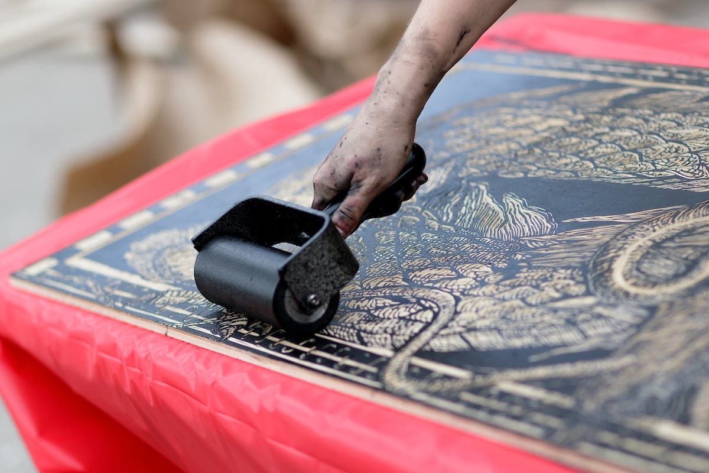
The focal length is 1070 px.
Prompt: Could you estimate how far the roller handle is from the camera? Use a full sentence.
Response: The range from the camera to the roller handle is 843 mm.

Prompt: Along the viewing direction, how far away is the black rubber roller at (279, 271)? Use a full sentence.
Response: Seen from the camera, the black rubber roller at (279, 271) lies at a depth of 737 mm.

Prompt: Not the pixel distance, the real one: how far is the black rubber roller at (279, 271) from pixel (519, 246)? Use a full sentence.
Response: Measured in 3D, the distance from the black rubber roller at (279, 271) to pixel (519, 246) is 194 mm.

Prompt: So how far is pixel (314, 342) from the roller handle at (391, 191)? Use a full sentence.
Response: The 3D distance between pixel (314, 342) and the roller handle at (391, 191) comes to 142 mm.

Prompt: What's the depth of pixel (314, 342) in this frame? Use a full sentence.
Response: From the look of it, pixel (314, 342) is 778 mm from the camera.

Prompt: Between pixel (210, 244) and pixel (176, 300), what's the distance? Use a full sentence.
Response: From pixel (210, 244) to pixel (176, 300) it is 90 mm.

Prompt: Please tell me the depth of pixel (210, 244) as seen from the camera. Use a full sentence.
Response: The z-distance from the camera to pixel (210, 244) is 821 mm.

